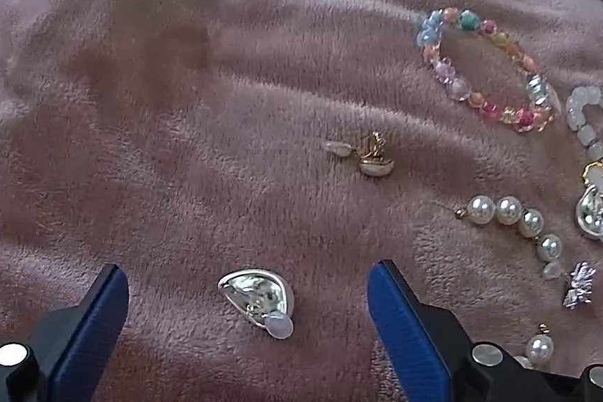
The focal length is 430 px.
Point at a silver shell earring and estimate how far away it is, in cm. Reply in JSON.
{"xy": [258, 298], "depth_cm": 13.8}
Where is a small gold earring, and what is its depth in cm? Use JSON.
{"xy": [370, 154], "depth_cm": 16.6}
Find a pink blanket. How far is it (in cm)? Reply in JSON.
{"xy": [98, 26], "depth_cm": 19.4}
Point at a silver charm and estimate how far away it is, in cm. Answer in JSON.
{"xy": [591, 216], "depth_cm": 15.0}
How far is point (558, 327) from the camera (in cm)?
13.1
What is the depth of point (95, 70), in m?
0.185
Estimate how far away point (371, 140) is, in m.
0.169
